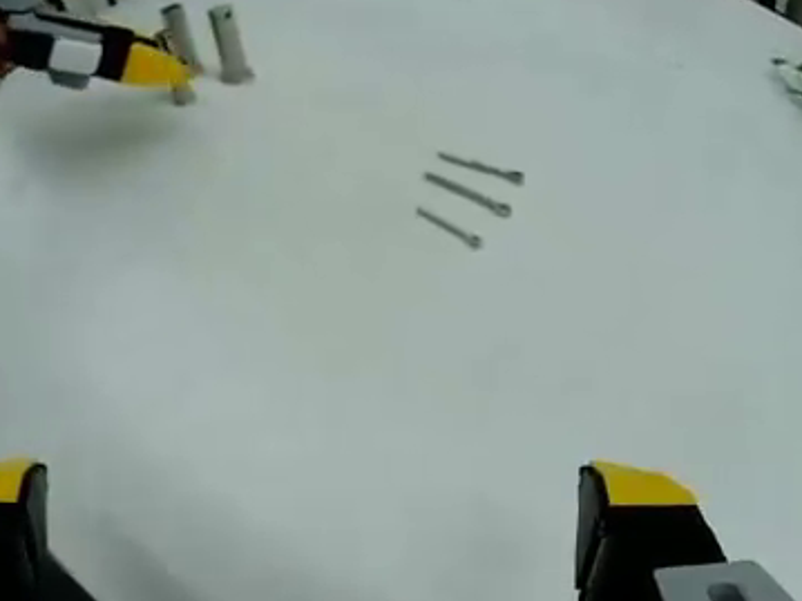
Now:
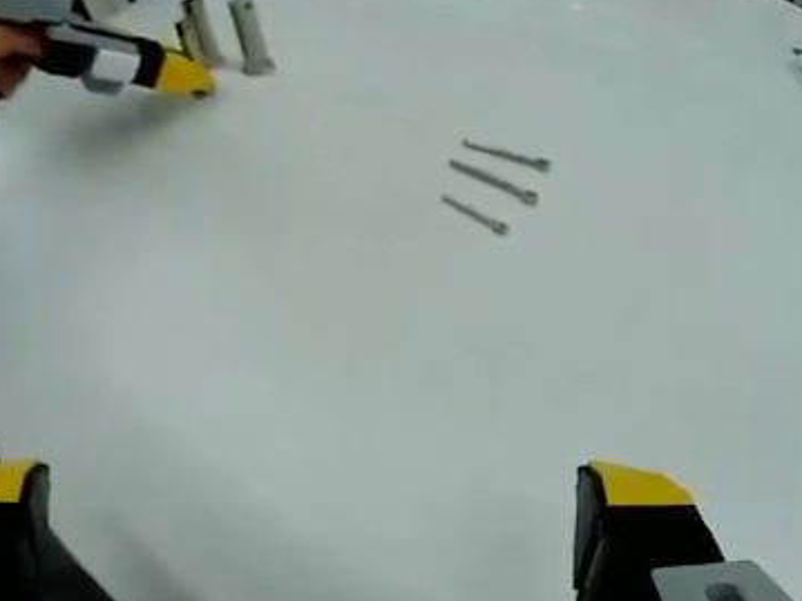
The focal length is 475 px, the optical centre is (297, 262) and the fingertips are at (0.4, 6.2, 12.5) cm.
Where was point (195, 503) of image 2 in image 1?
[180, 508]
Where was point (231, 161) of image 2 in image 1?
[211, 168]
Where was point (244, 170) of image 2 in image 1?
[223, 179]
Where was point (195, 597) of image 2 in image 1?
[192, 599]
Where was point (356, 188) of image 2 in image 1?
[333, 198]
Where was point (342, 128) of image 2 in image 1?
[320, 138]
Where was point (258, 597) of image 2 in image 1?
[253, 599]
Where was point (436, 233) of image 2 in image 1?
[415, 242]
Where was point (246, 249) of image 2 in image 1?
[226, 257]
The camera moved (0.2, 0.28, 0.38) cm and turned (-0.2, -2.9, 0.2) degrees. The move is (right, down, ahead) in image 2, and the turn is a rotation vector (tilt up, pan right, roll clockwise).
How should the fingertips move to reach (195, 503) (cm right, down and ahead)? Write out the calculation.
Same point in image 1: (180, 508)
Lens distortion: too large to triangulate
Depth by eye ≈ 15.8 cm
Right of the camera ≈ -3.8 cm
Down from the camera ≈ 9.0 cm
Offset = (right, down, depth) − fingertips = (-3.8, 9.0, 15.8) − (0.4, 6.2, 12.5) = (-4.2, 2.8, 3.3) cm
Between the fingers? no
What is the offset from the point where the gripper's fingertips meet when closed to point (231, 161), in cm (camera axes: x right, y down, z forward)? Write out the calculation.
Same point in image 1: (211, 168)
Lens distortion: small
Without the rotation = (211, 168) rotated by (0.2, 2.9, -0.2) degrees = (235, 167)
Disparity in y = 167 − 161 = 6 px, too small to triangulate
Depth by eye ≈ 28.6 cm
Right of the camera ≈ -4.1 cm
Down from the camera ≈ -6.2 cm
Offset = (right, down, depth) − fingertips = (-4.1, -6.2, 28.6) − (0.4, 6.2, 12.5) = (-4.5, -12.4, 16.1) cm
Between the fingers? no
